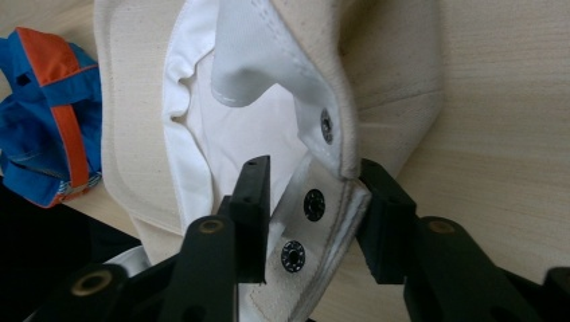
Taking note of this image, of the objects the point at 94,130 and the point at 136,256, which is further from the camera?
the point at 136,256

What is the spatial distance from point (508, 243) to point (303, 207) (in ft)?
0.32

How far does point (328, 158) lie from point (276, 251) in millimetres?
31

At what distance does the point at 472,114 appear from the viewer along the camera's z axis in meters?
0.12

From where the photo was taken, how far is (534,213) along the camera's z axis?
11.6cm

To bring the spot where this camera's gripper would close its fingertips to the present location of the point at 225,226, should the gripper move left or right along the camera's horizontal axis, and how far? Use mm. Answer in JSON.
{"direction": "left", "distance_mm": 23}

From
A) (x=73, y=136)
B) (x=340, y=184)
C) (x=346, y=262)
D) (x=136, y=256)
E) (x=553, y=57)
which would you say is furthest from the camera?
(x=136, y=256)

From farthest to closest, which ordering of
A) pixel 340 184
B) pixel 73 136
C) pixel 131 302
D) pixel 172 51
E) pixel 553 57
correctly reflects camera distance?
pixel 73 136 → pixel 172 51 → pixel 553 57 → pixel 340 184 → pixel 131 302

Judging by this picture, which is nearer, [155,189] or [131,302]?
[131,302]

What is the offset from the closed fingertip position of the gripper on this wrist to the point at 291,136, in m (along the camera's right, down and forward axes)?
(-0.005, -0.021, 0.059)

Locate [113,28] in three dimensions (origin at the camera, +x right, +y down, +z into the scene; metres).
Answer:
(-0.126, -0.097, 0.214)

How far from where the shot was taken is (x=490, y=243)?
0.409ft

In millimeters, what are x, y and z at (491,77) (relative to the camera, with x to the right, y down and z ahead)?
(86, -35, 120)

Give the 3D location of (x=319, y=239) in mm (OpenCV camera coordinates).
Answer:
(10, 22, 80)

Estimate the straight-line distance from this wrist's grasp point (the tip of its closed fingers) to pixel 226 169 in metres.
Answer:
0.10

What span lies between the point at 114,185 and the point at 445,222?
0.764ft

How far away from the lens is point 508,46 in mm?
116

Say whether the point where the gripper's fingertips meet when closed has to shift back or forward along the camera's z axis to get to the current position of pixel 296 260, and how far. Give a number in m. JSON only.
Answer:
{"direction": "back", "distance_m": 0.030}

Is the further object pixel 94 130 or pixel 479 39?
pixel 94 130

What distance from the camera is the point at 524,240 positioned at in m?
0.12

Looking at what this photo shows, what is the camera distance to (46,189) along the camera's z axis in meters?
0.32

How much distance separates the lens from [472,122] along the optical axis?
0.12 metres

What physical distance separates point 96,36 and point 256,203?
8.62 inches

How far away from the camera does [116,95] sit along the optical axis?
0.24 meters

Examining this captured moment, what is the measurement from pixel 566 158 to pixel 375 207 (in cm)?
8.9

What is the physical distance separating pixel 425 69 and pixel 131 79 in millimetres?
215

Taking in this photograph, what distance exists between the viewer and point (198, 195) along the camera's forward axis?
21.0 centimetres
